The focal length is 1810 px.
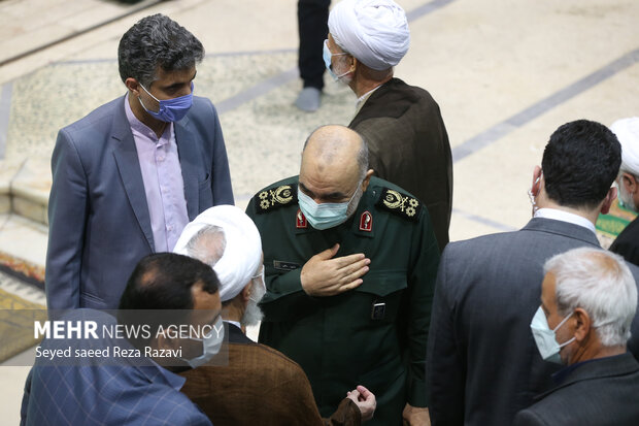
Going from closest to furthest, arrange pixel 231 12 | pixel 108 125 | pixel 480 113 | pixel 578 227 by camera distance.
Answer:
pixel 578 227
pixel 108 125
pixel 480 113
pixel 231 12

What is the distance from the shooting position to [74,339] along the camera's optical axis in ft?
15.7

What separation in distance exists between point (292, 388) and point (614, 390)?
0.95m

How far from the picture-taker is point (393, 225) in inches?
246

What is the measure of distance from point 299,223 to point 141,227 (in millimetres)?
704

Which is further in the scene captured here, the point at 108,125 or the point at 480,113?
the point at 480,113

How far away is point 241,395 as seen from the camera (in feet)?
16.2

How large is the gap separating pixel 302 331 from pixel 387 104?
4.30 ft

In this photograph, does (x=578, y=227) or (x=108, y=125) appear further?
(x=108, y=125)

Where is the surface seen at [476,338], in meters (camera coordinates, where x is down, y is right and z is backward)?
(0.38, 0.48, -5.51)

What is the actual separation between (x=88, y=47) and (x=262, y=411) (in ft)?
35.1

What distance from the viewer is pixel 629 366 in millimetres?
4656

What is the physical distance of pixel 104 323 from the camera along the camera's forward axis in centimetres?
493

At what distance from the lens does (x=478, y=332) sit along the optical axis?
5.47 m

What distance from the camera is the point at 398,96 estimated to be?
726 centimetres

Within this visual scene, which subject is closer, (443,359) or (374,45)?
(443,359)

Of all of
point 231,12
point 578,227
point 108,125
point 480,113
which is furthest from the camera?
point 231,12

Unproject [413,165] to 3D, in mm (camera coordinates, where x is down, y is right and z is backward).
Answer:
(-188, 375, -7176)

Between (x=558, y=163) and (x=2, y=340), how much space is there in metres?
4.92

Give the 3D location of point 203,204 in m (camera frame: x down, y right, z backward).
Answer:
(-0.03, -0.46, -7.10)

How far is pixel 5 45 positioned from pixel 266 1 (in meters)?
2.68

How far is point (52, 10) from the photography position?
655 inches

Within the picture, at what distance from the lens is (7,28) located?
16.0 meters
